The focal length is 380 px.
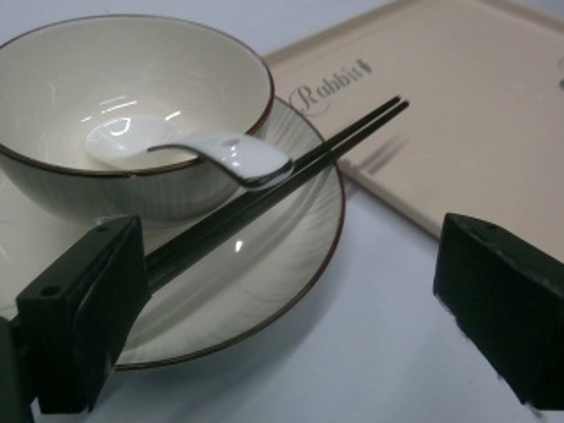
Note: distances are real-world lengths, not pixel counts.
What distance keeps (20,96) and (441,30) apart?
38.9cm

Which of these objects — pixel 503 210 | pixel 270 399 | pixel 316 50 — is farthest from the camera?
pixel 316 50

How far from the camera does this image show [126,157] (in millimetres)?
178

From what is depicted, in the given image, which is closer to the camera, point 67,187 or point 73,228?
point 67,187

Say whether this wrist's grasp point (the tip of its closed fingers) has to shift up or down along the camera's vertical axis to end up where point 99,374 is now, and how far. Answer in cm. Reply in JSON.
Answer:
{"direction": "down", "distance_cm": 2.3}

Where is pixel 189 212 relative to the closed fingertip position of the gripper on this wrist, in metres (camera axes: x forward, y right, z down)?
(0.027, -0.036, -0.007)

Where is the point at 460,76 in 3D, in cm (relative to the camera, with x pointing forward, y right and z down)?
(34.2, 15.4, -11.7)

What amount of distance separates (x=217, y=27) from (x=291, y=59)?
0.257 ft

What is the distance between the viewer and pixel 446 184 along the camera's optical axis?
248 mm

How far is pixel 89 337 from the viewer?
0.216 ft

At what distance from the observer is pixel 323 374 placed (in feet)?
0.53

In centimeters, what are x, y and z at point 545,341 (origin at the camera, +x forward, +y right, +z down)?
(6.9, 4.5, 2.2)

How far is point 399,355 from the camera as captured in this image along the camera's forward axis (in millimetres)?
172

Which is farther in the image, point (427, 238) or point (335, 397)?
point (427, 238)

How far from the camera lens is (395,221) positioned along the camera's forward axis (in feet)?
0.73

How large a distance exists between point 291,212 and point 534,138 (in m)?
0.22

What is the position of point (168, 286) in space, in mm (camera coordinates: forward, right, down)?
(166, -50, 33)

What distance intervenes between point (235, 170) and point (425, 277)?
0.14m

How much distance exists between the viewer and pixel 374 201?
0.23 meters

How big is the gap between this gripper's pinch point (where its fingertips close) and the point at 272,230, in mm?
80

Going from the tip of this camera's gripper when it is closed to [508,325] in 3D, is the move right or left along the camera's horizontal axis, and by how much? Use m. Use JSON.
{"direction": "right", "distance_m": 0.043}

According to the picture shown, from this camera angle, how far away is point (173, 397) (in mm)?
144

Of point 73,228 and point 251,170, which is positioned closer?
point 251,170

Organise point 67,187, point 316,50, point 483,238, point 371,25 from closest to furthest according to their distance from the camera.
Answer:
point 483,238, point 67,187, point 316,50, point 371,25

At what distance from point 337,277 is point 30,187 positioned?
5.43 inches

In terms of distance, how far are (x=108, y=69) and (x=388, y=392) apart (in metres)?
0.20

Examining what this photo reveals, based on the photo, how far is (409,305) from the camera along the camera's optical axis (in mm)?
189
